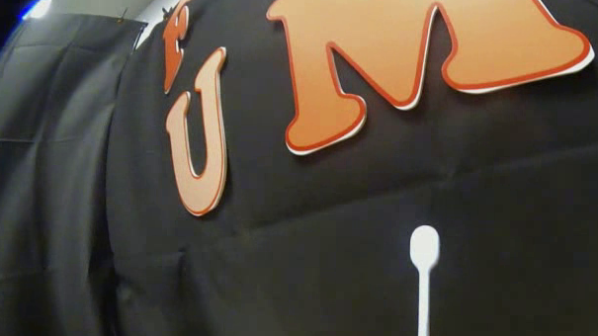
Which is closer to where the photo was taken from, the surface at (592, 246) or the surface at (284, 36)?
The surface at (592, 246).
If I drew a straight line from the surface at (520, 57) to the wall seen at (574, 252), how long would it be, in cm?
22.2 centimeters.
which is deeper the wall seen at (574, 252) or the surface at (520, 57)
The surface at (520, 57).
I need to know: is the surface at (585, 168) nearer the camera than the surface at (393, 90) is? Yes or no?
Yes.
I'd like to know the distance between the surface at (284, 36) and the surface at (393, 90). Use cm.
22.0 centimeters.
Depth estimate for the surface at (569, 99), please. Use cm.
20.3 centimeters.
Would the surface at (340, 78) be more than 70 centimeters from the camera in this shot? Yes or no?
No.
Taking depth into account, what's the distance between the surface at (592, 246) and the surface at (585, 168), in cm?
8.7 centimeters.
